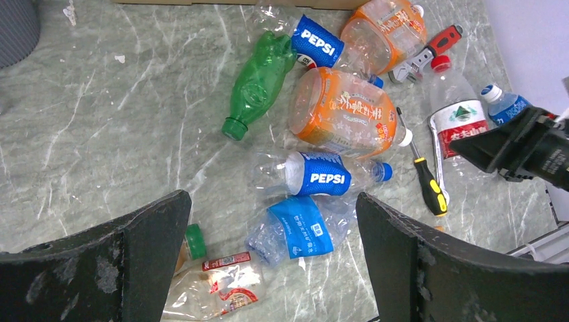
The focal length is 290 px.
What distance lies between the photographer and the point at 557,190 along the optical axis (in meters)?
0.646

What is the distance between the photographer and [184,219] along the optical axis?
14.2cm

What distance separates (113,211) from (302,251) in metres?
0.232

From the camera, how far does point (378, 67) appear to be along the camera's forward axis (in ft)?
1.521

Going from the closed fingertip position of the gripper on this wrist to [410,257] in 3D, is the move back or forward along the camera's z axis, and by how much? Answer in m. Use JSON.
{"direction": "back", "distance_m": 0.063}

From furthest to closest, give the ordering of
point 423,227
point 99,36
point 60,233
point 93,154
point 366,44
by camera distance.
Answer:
point 366,44, point 99,36, point 93,154, point 60,233, point 423,227

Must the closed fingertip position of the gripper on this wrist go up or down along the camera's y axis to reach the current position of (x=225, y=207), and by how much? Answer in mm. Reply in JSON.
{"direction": "down", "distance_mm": 42}

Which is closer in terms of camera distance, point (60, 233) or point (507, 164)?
point (60, 233)

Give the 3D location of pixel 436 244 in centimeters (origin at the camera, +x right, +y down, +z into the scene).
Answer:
(4.3, 2.3, 8.1)

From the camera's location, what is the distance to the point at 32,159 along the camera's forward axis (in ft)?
1.050

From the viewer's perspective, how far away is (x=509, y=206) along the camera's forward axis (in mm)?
580

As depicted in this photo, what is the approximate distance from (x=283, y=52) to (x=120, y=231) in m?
0.352

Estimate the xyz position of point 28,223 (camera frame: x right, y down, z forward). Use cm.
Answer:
(-27.6, 6.6, 30.9)

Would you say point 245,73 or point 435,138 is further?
point 435,138

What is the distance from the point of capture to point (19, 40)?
318 millimetres

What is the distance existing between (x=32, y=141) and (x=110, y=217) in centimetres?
12.0

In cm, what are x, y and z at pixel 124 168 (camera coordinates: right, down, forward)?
(-19.4, 0.6, 35.1)

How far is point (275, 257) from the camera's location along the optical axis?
1.166ft

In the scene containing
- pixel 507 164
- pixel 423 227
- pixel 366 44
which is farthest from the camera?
pixel 366 44

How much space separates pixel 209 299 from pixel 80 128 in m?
0.251

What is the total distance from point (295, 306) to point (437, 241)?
0.357 metres

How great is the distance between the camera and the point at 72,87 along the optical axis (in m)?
0.347

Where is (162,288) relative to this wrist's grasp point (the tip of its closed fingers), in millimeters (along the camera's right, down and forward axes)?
(-43, 34, -33)

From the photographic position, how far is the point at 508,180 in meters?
0.408

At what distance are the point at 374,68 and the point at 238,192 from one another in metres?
0.293

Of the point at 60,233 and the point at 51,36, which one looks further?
the point at 51,36

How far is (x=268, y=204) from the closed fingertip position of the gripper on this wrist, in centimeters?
26.0
